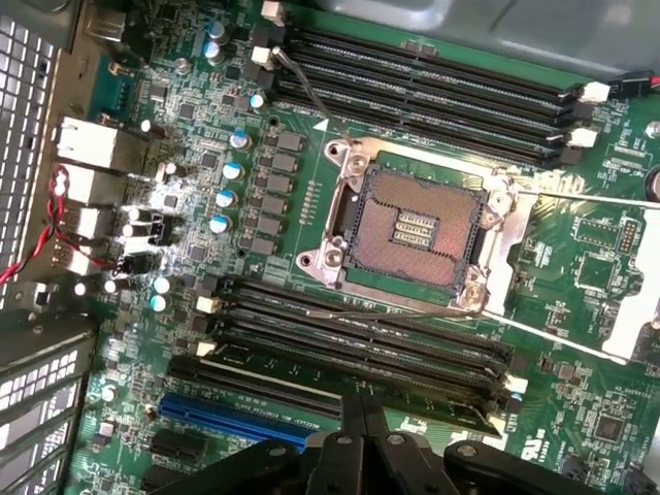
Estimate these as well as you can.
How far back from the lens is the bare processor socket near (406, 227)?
19.9 cm.
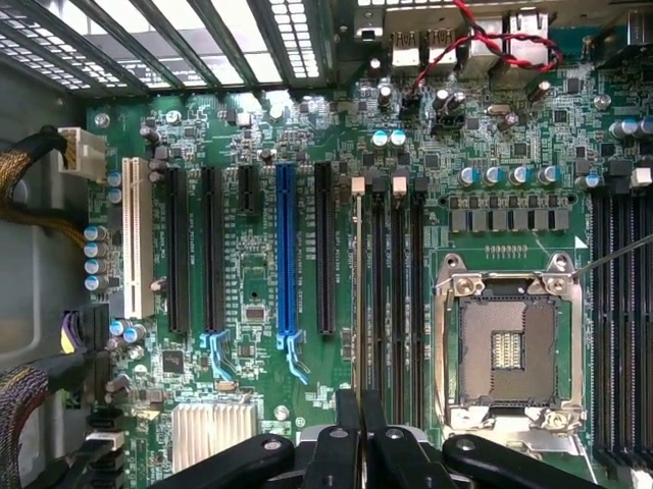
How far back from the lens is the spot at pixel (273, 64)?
19.3 cm.
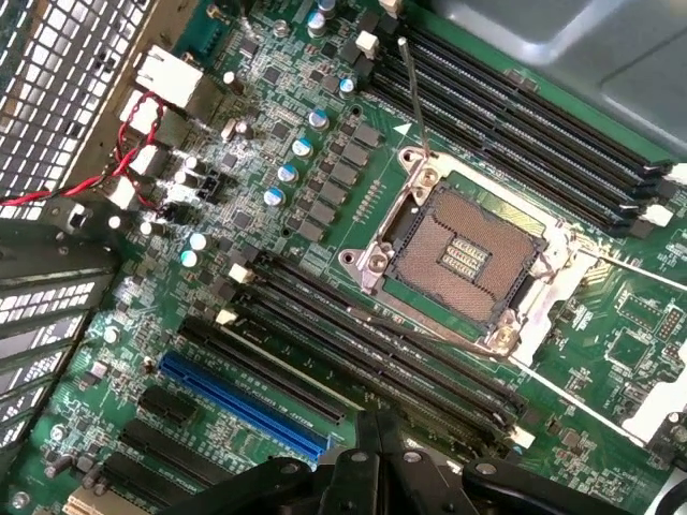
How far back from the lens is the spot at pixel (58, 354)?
20.3 cm.
